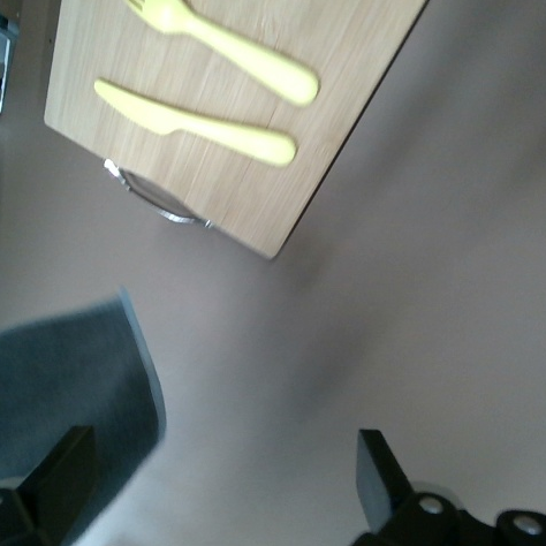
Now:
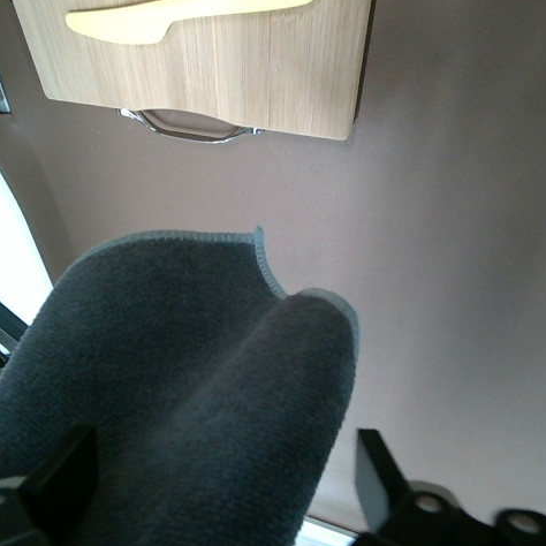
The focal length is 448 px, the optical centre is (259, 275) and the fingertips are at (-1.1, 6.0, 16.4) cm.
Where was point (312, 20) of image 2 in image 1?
[279, 175]
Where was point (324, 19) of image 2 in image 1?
[287, 178]
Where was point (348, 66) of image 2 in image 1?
[291, 214]
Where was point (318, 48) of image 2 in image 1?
[276, 193]
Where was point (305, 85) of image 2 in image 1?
[258, 211]
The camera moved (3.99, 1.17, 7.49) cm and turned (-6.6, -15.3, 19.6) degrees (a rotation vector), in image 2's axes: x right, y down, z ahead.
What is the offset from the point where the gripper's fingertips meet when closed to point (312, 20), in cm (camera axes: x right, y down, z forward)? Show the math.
Match in image 1: (279, 175)
Lens distortion: small
Without the rotation = (279, 175) rotated by (6.6, 15.3, -19.6) degrees = (356, 93)
Disparity in y = 93 - 20 = 73 px
Pixels from centre = 93 - 275 = -182 px
Depth = (focal length × move down - pixels from centre × move ahead) / disparity = (448 × 1.17 - (-182) × 7.49) / 73 = (524.16 - (-1363.18)) / 73 = 1887.34 / 73 = 25.9 cm
Right of the camera ≈ 3.1 cm
Down from the camera ≈ -15.0 cm
Offset = (right, down, depth) - fingertips = (3.1, -15.0, 25.9) - (-1.1, 6.0, 16.4) = (4.2, -21.0, 9.5) cm
If I closed now, would that point be between the fingertips? no
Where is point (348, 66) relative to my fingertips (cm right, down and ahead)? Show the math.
Match in image 1: (291, 214)
Lens distortion: small
Without the rotation = (291, 214) rotated by (6.6, 15.3, -19.6) degrees = (383, 127)
Disparity in y = 127 - 66 = 61 px
Pixels from centre = 127 - 275 = -148 px
Depth = (focal length × move down - pixels from centre × move ahead) / disparity = (448 × 1.17 - (-148) × 7.49) / 61 = (524.16 - (-1108.52)) / 61 = 1632.68 / 61 = 26.8 cm
Right of the camera = (x - centre x) × depth / focal length = (348 - 259) × 26.8 / 448 = 5.3 cm
Down from the camera = (y - centre y) × depth / focal length = (66 - 275) × 26.8 / 448 = -12.5 cm
Offset = (right, down, depth) - fingertips = (5.3, -12.5, 26.8) - (-1.1, 6.0, 16.4) = (6.4, -18.5, 10.4) cm
If I closed now, would that point be between the fingertips? no
